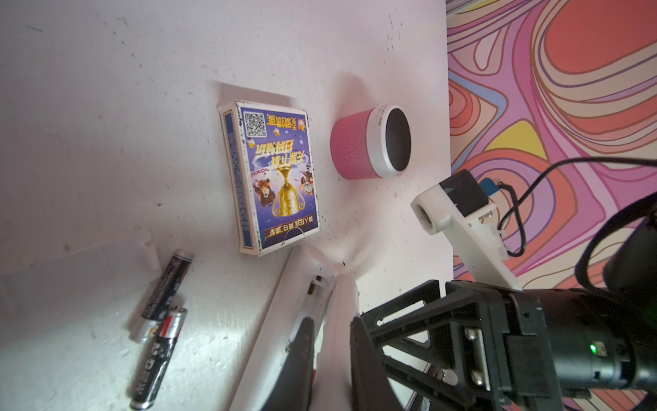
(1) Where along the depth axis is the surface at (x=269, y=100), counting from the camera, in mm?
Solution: Close to 171 mm.
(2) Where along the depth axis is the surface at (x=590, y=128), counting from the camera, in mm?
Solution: Close to 450 mm.
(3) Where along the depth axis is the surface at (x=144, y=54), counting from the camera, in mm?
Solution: Close to 116 mm.
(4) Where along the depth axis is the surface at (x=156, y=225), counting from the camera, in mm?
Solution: Close to 120 mm.
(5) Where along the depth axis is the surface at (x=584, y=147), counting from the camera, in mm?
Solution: Close to 458 mm.
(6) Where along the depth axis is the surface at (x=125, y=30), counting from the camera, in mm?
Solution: Close to 110 mm.
